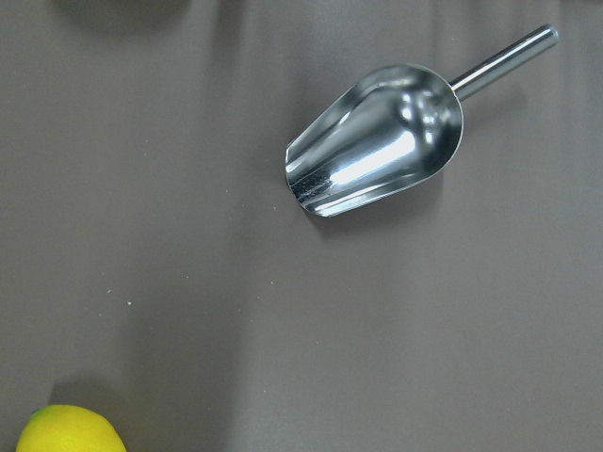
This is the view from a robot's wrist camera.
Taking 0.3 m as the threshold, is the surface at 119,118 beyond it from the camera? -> Yes.
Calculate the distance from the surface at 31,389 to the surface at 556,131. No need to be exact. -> Approximately 0.49 m.
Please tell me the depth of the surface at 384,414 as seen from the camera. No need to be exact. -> That's 0.35 m.
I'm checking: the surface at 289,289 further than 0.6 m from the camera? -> No.
